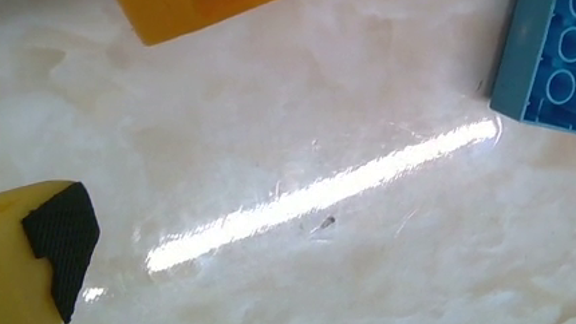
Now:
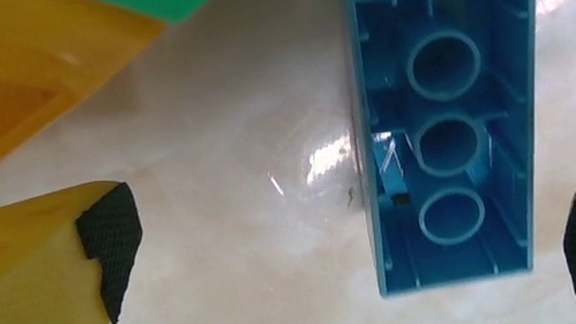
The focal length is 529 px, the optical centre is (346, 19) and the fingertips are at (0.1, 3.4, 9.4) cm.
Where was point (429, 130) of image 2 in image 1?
[568, 32]
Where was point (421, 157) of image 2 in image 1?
[560, 45]
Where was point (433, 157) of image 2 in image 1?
[563, 48]
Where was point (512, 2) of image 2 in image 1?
out of view
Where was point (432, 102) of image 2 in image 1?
[573, 18]
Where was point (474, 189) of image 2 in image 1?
[573, 75]
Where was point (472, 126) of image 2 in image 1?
out of view
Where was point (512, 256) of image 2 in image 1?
out of view
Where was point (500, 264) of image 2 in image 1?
[573, 124]
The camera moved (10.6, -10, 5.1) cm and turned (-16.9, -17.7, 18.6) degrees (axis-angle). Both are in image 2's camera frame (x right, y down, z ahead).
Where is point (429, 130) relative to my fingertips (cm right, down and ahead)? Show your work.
Match in image 1: (568, 32)
Lens distortion: small
Without the rotation = (568, 32) rotated by (16.9, 17.7, -18.6) degrees = (780, -267)
Parallax in y = -267 - 130 = -397 px
Pixels from centre = -267 - 19 = -286 px
Depth = (focal length · move down - pixels from centre · move ahead) / parallax = (529 · (-10) - (-286) · 5.1) / (-397) = (-5290 - (-1458.6)) / (-397) = -3831.4 / (-397) = 9.7 cm
Right of the camera = (x - centre x) · depth / focal length = (429 - 346) · 9.7 / 529 = 1.5 cm
Down from the camera = (y - centre y) · depth / focal length = (130 - 19) · 9.7 / 529 = 2.0 cm
Offset = (right, down, depth) - fingertips = (1.5, 2.0, 9.7) - (0.1, 3.4, 9.4) = (1.4, -1.4, 0.3) cm
Between the fingers? maybe
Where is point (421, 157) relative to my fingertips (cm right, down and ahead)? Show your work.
Match in image 1: (560, 45)
Lens distortion: small
Without the rotation = (560, 45) rotated by (16.9, 17.7, -18.6) degrees = (771, -246)
Parallax in y = -246 - 157 = -403 px
Pixels from centre = -246 - 19 = -265 px
Depth = (focal length · move down - pixels from centre · move ahead) / parallax = (529 · (-10) - (-265) · 5.1) / (-403) = (-5290 - (-1351.5)) / (-403) = -3938.5 / (-403) = 9.8 cm
Right of the camera = (x - centre x) · depth / focal length = (421 - 346) · 9.8 / 529 = 1.4 cm
Down from the camera = (y - centre y) · depth / focal length = (157 - 19) · 9.8 / 529 = 2.6 cm
Offset = (right, down, depth) - fingertips = (1.4, 2.6, 9.8) - (0.1, 3.4, 9.4) = (1.3, -0.8, 0.4) cm
Between the fingers? maybe
